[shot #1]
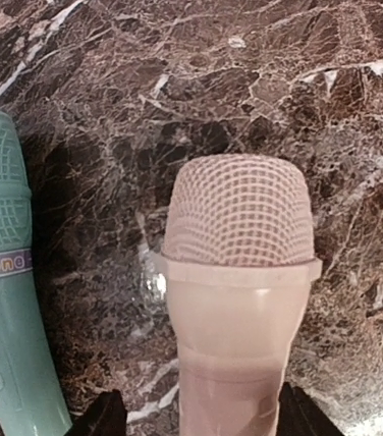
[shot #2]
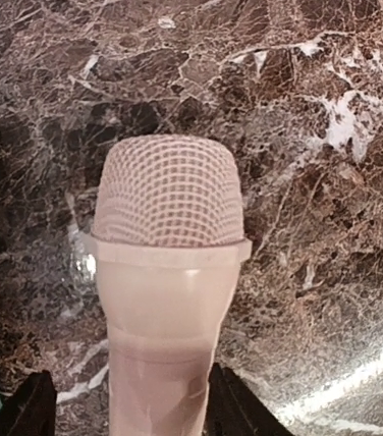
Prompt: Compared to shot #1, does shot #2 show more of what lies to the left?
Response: no

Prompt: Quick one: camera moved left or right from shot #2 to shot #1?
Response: left

